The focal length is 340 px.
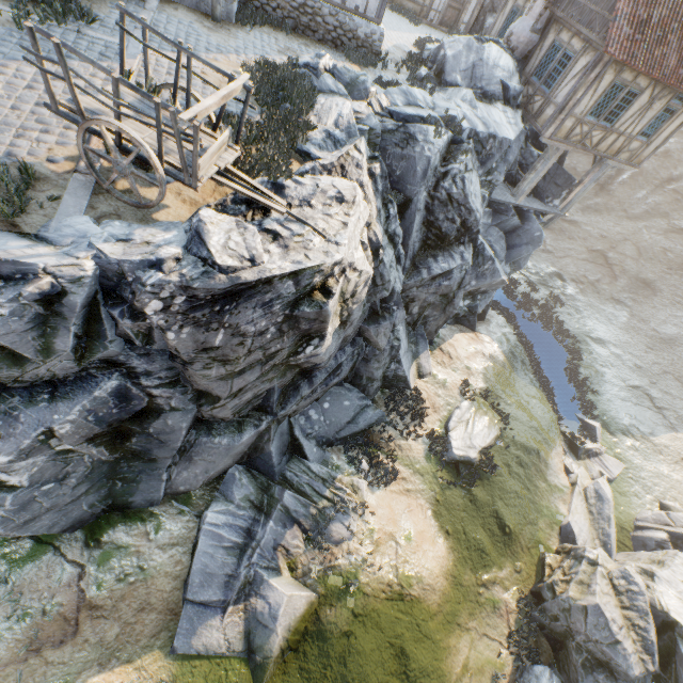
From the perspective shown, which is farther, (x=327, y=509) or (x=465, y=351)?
(x=465, y=351)

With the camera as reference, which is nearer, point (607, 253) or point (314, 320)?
point (314, 320)

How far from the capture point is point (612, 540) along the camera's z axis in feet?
48.2

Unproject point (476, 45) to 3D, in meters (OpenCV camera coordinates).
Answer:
(5.36, -11.75, 13.55)

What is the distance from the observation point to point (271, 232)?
5.38 m

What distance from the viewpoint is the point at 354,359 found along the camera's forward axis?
10531mm

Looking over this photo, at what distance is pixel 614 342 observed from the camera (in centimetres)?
2441

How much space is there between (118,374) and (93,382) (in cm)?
35

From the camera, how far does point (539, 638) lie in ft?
38.5

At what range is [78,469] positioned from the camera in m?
6.13

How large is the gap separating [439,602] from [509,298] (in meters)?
20.2

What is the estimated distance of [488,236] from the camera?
59.4 feet

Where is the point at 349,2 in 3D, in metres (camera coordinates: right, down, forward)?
(0.27, -11.49, 11.58)

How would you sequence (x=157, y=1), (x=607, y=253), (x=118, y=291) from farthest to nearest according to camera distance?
(x=607, y=253) → (x=157, y=1) → (x=118, y=291)

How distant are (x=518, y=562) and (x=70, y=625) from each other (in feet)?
44.7

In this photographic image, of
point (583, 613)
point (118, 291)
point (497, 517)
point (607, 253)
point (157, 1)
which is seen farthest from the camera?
point (607, 253)

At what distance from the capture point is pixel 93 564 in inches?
297

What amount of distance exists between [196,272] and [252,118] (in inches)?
204

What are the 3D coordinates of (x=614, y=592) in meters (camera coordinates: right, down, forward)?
(9.10, 8.39, 11.40)

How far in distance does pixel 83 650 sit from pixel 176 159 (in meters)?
9.60

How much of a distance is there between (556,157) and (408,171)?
10.2 meters

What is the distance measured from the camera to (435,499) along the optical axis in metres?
12.5
